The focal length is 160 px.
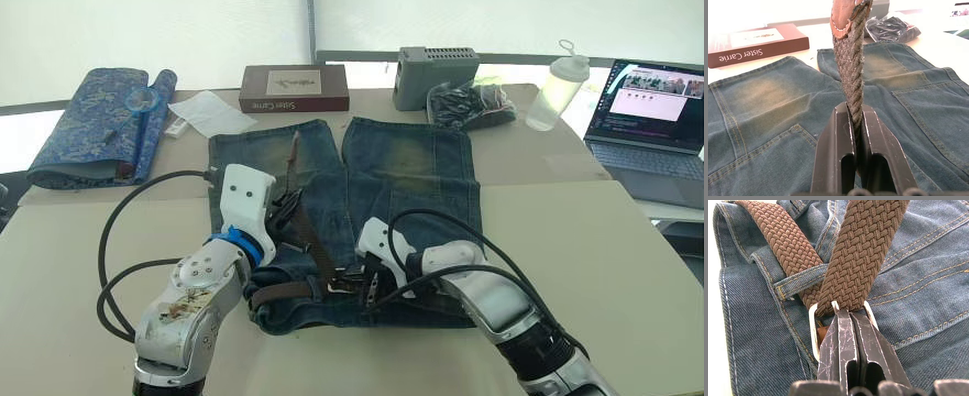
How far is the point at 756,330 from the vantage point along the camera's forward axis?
4.37 inches

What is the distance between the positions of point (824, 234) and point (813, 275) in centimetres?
4.3

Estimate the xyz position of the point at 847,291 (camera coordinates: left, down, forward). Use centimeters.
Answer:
(-0.5, -0.4, 9.5)

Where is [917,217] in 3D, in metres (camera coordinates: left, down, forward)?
(-0.079, -0.081, 0.160)

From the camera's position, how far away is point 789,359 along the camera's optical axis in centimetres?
10.1

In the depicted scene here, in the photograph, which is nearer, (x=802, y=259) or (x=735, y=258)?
(x=802, y=259)

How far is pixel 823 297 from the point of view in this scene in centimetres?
9.7

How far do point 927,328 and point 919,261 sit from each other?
5.8 centimetres

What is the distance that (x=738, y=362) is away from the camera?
10.2 centimetres

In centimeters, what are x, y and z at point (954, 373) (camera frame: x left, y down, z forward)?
(-6.2, 4.1, 8.6)

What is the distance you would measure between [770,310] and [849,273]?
2.52 inches

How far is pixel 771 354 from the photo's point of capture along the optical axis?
0.10 meters

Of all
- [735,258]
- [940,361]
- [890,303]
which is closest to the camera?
[940,361]

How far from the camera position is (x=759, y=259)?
0.396 ft

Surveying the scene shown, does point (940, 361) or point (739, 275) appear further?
point (739, 275)

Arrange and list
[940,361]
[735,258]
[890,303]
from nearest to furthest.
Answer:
[940,361]
[890,303]
[735,258]

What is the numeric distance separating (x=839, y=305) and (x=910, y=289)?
5.9 centimetres

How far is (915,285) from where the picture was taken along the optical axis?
12.3cm

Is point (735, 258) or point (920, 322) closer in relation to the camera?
point (920, 322)

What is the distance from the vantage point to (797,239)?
4.85 inches

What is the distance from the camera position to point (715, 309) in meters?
0.12

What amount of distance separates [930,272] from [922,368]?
0.242 ft

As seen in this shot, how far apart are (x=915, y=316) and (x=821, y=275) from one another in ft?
0.23
